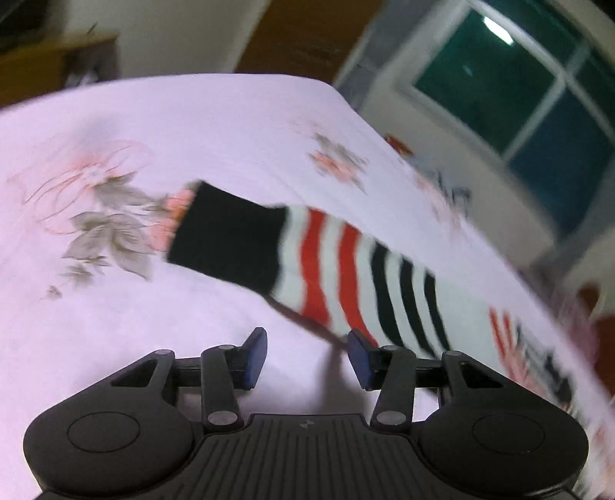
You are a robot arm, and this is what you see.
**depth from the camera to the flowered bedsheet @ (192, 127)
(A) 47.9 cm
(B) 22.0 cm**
B

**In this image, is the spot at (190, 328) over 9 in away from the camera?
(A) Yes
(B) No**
B

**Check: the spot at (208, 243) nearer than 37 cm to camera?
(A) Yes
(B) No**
A

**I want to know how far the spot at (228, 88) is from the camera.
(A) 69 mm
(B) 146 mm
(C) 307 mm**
C

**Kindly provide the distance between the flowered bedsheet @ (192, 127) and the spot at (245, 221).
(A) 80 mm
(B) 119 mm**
B

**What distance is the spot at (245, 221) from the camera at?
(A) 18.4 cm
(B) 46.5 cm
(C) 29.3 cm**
A

